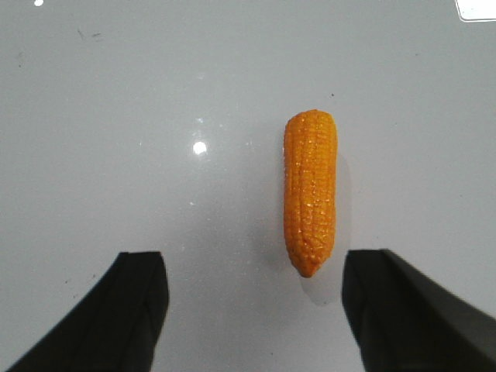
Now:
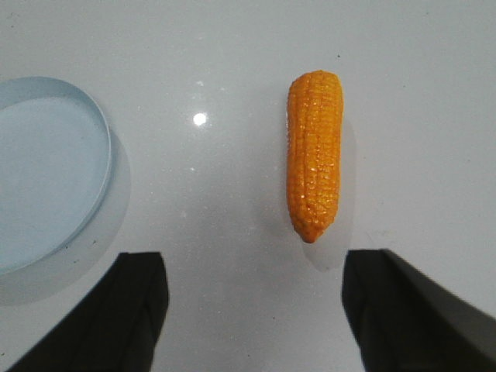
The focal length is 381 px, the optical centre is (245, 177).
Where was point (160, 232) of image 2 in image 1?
hidden
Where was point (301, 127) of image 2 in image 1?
[297, 164]
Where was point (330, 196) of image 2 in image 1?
[326, 231]
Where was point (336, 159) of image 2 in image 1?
[331, 195]
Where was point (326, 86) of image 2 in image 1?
[321, 125]
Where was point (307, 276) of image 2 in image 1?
[304, 310]
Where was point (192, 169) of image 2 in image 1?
[191, 203]
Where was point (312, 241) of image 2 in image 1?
[309, 275]
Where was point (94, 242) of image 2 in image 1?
[93, 276]
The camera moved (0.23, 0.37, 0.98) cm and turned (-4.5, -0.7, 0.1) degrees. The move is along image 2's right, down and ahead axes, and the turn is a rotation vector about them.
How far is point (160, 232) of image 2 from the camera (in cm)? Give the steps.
Same point in image 1: hidden, so can't triangulate
Depth ≈ 31.2 cm
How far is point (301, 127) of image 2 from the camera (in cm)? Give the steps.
Same point in image 1: (297, 164)
Lens distortion: small
With the camera's turn undone = (297, 164) rotated by (4.5, 0.7, -0.1) degrees = (302, 134)
Disparity in y = 134 - 127 = 7 px, too small to triangulate
Depth ≈ 28.2 cm
